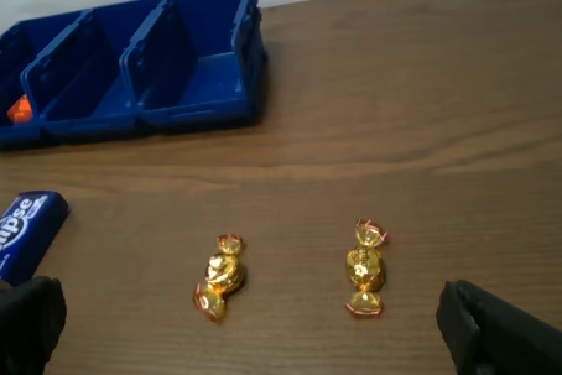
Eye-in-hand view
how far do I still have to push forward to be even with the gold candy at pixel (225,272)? 107 mm in the pointing direction.
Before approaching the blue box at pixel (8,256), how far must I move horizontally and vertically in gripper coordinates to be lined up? To line the gripper up with the blue box at pixel (8,256) in its own frame, it should move 171 mm left and 116 mm down.
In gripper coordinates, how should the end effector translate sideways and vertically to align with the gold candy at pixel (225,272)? It's 20 mm left and 101 mm down in the gripper's frame.
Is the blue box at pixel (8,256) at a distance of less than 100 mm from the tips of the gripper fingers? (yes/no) No
